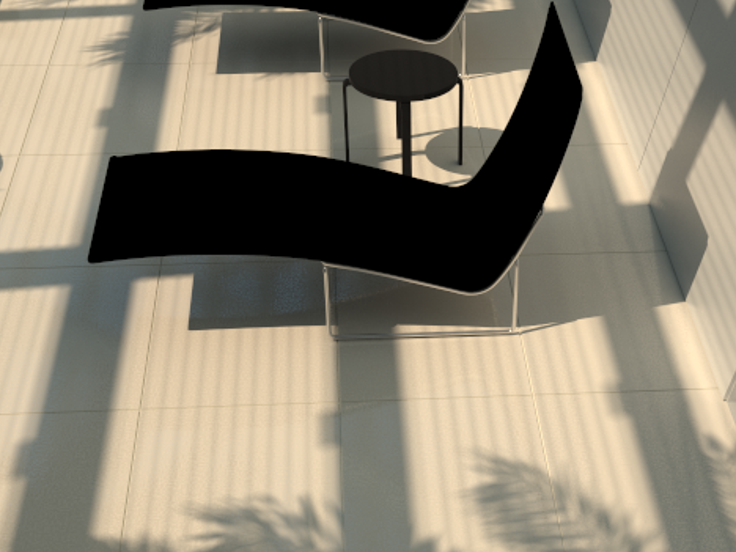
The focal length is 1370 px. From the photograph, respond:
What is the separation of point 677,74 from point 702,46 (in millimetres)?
319

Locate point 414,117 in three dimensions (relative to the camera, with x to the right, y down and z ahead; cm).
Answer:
(27, -87, 805)

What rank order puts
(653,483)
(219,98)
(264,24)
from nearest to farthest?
1. (653,483)
2. (219,98)
3. (264,24)

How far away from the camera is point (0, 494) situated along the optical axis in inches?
211

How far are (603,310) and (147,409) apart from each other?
6.93 feet

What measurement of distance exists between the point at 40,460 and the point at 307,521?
3.72 ft

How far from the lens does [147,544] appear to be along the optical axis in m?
5.08

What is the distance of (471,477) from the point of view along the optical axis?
17.6 ft

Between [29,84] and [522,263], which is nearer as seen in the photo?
[522,263]

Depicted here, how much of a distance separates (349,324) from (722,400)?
1701 millimetres

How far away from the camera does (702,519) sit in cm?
510

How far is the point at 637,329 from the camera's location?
621cm

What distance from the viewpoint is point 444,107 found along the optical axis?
8153mm

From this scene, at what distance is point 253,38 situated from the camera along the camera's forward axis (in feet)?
29.5

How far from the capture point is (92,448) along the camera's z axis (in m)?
5.57

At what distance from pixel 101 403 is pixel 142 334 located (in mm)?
518

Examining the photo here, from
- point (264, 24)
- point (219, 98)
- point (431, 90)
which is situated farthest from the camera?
point (264, 24)

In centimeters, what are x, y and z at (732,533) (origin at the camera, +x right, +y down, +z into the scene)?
(138, 96, 503)

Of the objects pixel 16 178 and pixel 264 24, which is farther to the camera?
pixel 264 24

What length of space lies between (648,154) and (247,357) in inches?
100

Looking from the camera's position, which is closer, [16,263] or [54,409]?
[54,409]

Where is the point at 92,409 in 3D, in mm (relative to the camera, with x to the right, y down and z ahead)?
(-1139, 560, 5797)

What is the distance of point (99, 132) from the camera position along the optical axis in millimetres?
7921
